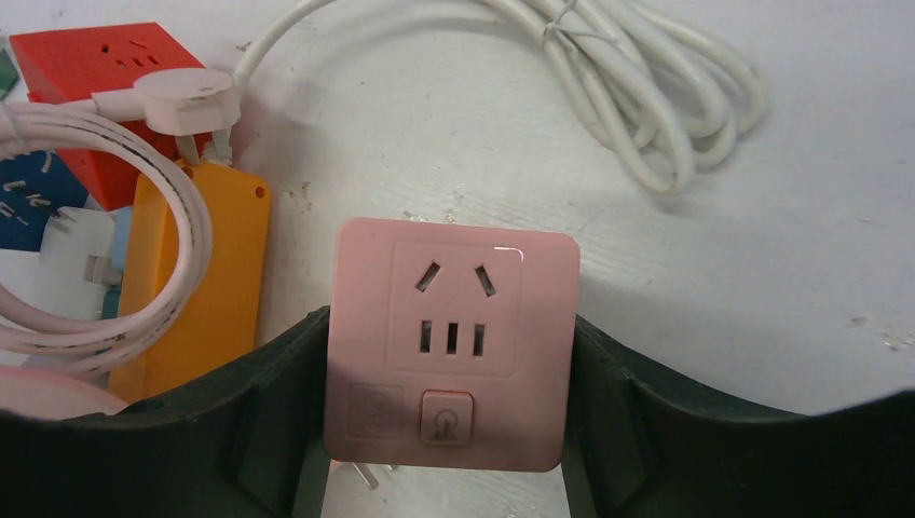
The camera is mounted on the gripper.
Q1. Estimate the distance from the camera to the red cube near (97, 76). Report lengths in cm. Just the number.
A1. 19.0

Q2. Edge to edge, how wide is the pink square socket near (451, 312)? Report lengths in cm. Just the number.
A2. 5.6

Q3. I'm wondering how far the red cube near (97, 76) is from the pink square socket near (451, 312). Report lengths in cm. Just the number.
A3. 18.9

